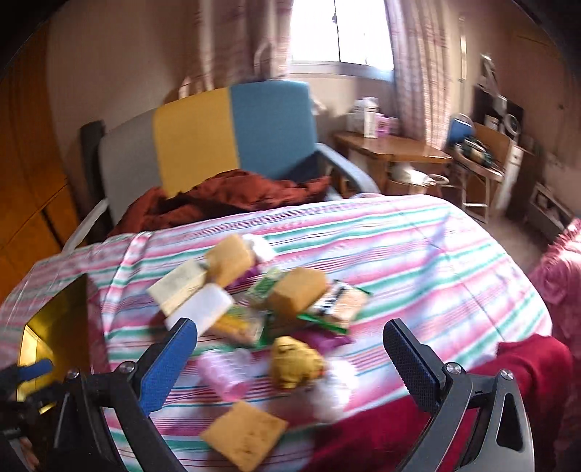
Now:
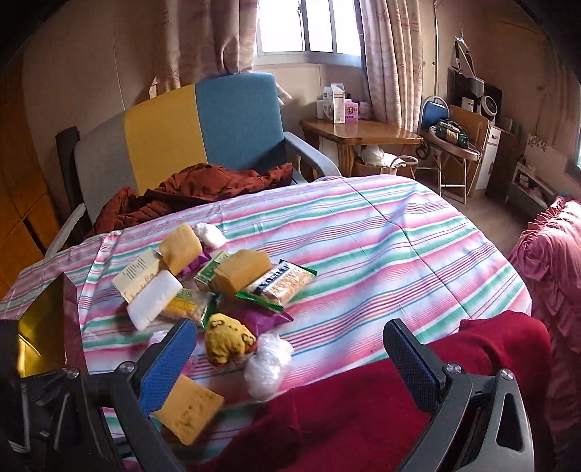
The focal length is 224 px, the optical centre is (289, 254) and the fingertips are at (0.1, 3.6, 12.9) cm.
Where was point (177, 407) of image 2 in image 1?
[235, 433]
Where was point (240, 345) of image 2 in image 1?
[311, 370]
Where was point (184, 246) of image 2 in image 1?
[234, 259]
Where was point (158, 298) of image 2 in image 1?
[206, 313]
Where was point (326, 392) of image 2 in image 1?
[404, 411]
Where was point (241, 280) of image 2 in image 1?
[303, 300]
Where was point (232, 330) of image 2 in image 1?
[304, 356]
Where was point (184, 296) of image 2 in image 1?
[235, 313]
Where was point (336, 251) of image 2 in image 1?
[387, 273]
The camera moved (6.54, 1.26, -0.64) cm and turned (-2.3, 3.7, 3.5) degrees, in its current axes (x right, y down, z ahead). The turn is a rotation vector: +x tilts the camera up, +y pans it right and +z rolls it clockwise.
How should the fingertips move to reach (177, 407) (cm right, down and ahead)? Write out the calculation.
Match in image 1: (235, 433)
Lens distortion: too large to triangulate
Depth by eye ≈ 17.1 cm
Right of the camera ≈ -11.7 cm
Down from the camera ≈ 16.0 cm
From the fingertips = (right, down, depth) - fingertips = (-11.7, 16.0, 17.1) - (0.1, 3.6, 12.9) = (-11.8, 12.4, 4.2) cm
Would the fingertips close on that exact spot? no
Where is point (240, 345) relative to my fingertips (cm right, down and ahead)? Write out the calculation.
Match in image 1: (311, 370)
Lens distortion: too large to triangulate
Depth by eye ≈ 20.7 cm
Right of the camera ≈ -4.9 cm
Down from the camera ≈ 9.1 cm
From the fingertips = (right, down, depth) - fingertips = (-4.9, 9.1, 20.7) - (0.1, 3.6, 12.9) = (-5.0, 5.5, 7.8) cm
Would the fingertips close on that exact spot? no
